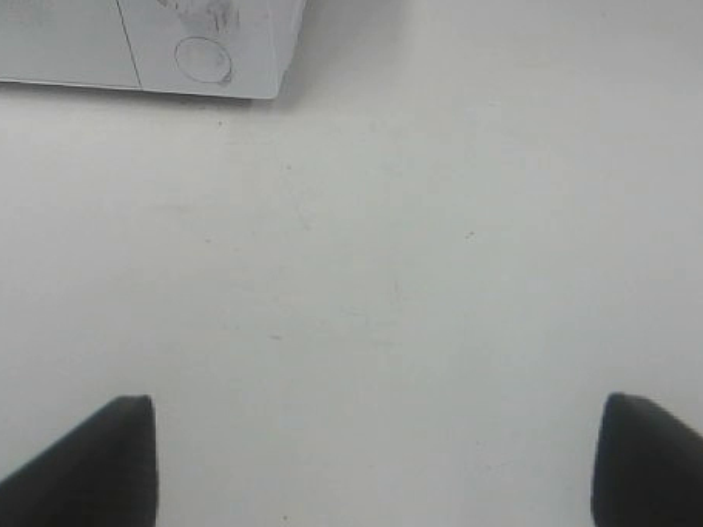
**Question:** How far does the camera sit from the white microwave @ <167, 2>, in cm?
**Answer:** The camera is separated from the white microwave @ <167, 2> by 44.5cm.

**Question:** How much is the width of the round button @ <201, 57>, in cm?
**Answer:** From the image, the width of the round button @ <201, 57> is estimated at 3.5cm.

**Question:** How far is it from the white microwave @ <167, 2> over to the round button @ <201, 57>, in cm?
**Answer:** The Euclidean distance from the white microwave @ <167, 2> to the round button @ <201, 57> measures 5.4cm.

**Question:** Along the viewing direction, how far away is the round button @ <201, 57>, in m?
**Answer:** The estimated depth of the round button @ <201, 57> from the camera is 0.495m.

